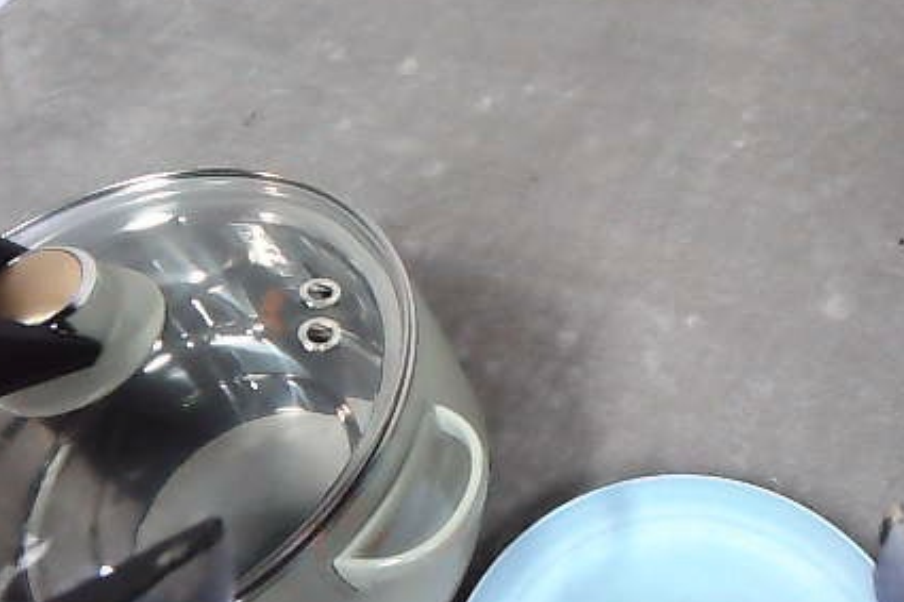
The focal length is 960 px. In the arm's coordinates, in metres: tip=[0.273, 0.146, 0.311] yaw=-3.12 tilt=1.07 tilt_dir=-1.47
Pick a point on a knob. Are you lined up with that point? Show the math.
Knob: at (41, 288)
Where the gripper would land, going straight down: below the picture
Offset right in the picture ≈ -0.195 m
Offset up in the picture ≈ 0.169 m
Picture right, in the arm's axes = (cos(yaw), sin(yaw)) = (cos(-3.12), sin(-3.12)) = (-1.000, -0.022)
Picture up, in the arm's axes = (-sin(yaw), cos(yaw)) = (0.022, -1.000)
Move = offset right · picture right + offset up · picture up = -0.195 · (-1.000, -0.022) + 0.169 · (0.022, -1.000) = (0.199, -0.165) m
Target = tip + move = (0.273, 0.146) + (0.199, -0.165) = (0.472, -0.019) m
Length of the move = √(0.199² + (-0.165)²) = 0.259 m
Lined up (within 0.02 m)? 0.259 ≥ 0.02, so no
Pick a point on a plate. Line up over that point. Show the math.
Plate: at (794, 598)
Where the gripper would land, going straight down: below the picture
Offset right in the picture ≈ 0.068 m
Offset up in the picture ≈ 0.123 m
Picture right, in the arm's axes = (cos(yaw), sin(yaw)) = (cos(-3.12), sin(-3.12)) = (-1.000, -0.022)
Picture up, in the arm's axes = (-sin(yaw), cos(yaw)) = (0.022, -1.000)
Move = offset right · picture right + offset up · picture up = 0.068 · (-1.000, -0.022) + 0.123 · (0.022, -1.000) = (-0.065, -0.124) m
Target = tip + move = (0.273, 0.146) + (-0.065, -0.124) = (0.208, 0.022) m
Length of the move = √((-0.065)² + (-0.124)²) = 0.140 m
Lined up before the move (within 0.02 m)? 0.140 ≥ 0.02, so no
